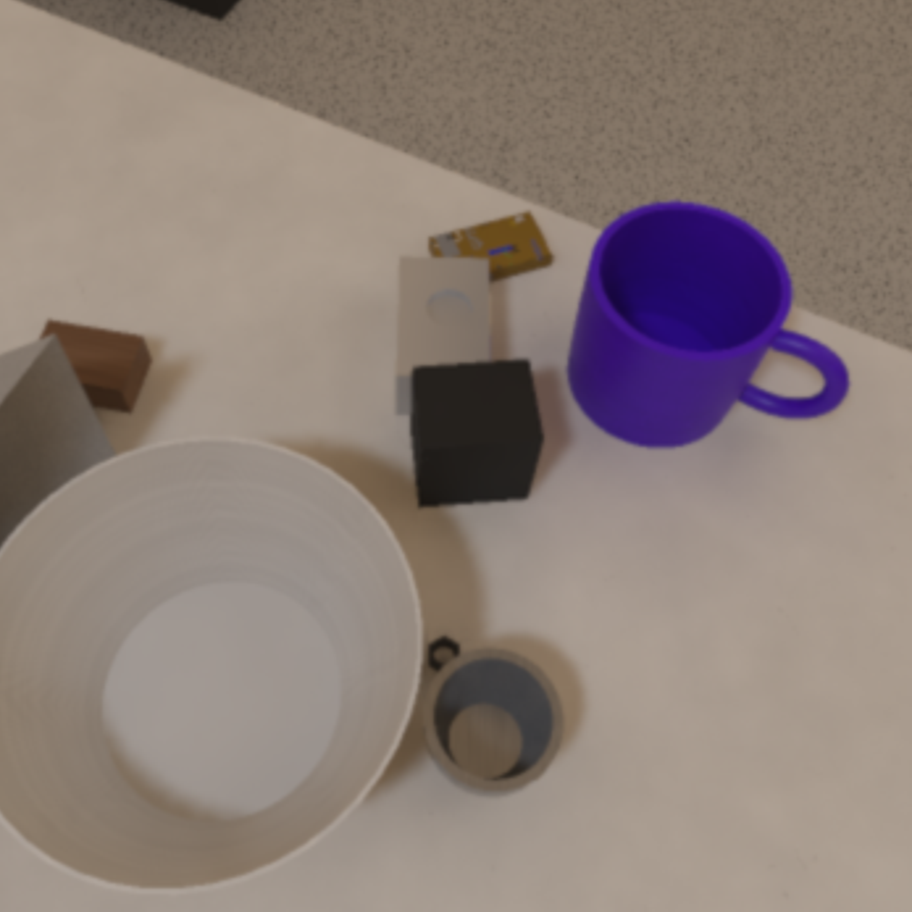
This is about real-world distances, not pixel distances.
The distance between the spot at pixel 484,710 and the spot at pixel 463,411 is 0.119 m.
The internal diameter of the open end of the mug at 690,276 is 0.076 m.
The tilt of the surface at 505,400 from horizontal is 0 deg.
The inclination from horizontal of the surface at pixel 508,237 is 0 deg.
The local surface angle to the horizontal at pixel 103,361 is 0 deg.
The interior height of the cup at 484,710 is 0.036 m.
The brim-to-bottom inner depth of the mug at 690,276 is 0.074 m.
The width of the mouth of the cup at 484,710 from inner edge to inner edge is 0.043 m.
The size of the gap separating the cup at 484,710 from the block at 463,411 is 0.077 m.
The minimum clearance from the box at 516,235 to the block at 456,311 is 0.004 m.
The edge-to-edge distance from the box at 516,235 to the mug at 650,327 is 0.039 m.
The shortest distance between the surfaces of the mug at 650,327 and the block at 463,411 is 0.030 m.
